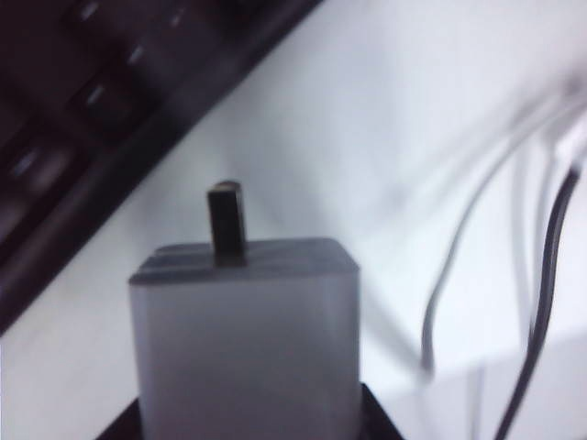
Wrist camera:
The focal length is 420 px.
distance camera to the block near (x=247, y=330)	3.0 in
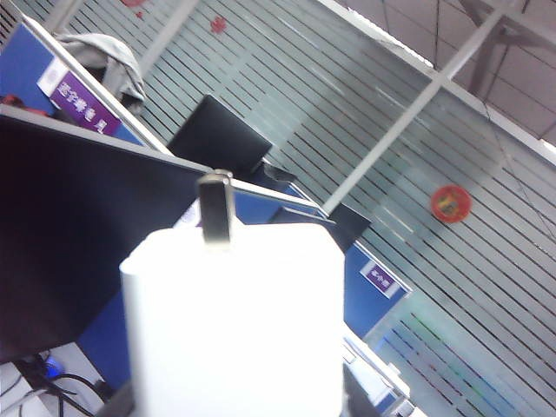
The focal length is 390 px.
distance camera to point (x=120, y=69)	74.5 in
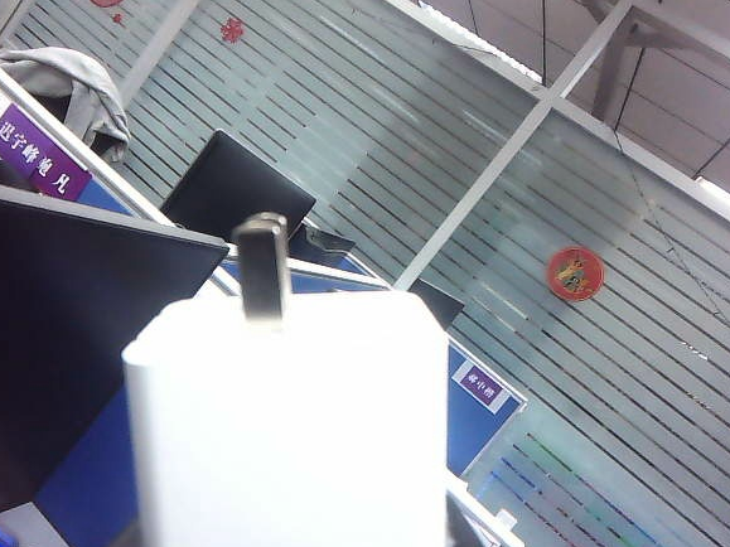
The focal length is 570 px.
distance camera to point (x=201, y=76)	82.3 in
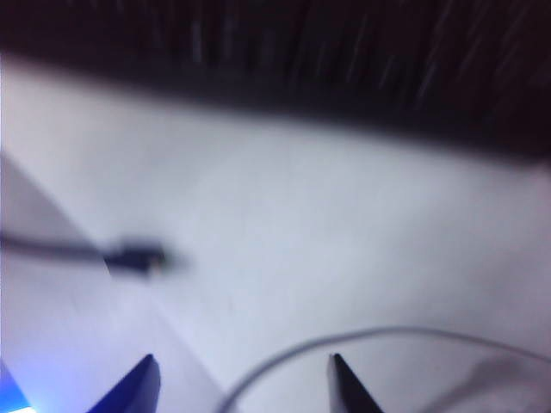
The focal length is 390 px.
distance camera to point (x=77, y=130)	9.7 in
